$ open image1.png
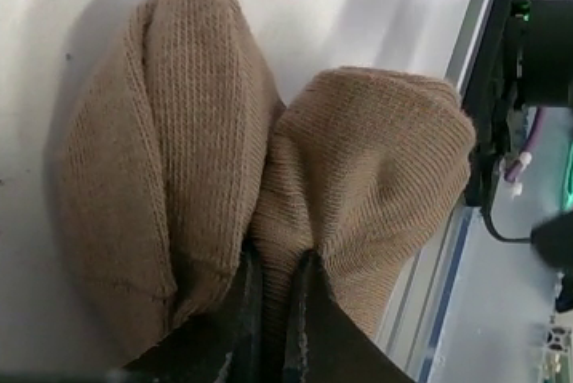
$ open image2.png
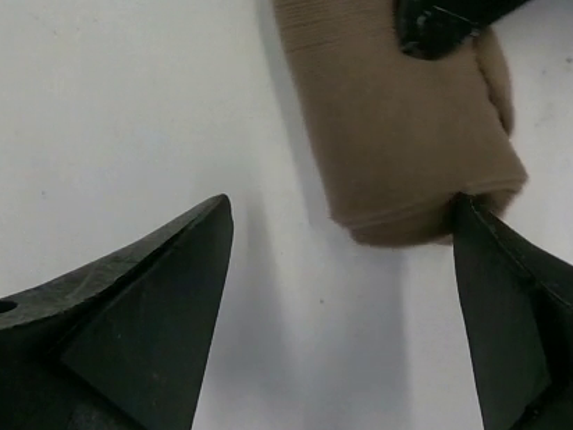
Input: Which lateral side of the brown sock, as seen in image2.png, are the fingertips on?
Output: left
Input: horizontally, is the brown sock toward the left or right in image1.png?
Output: left
